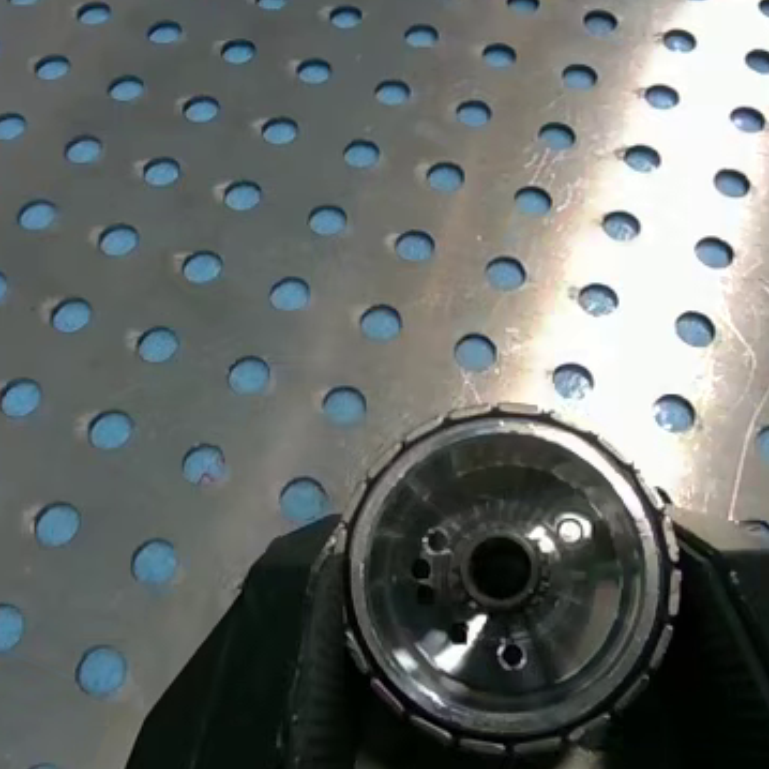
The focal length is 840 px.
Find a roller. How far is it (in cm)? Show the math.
Pixel: (508, 585)
Edge pixels: (388, 464), (627, 703)
Apparent span = sqrt((627 - 388)**2 + (703 - 464)**2) = 338 px
True span ~ 3.9 cm
Depth = focal length * true span / apparent span = 840 * 3.9 / 338 = 9.7 cm
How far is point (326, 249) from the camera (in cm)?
13.1
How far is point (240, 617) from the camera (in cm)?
8.8
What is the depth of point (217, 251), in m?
0.131
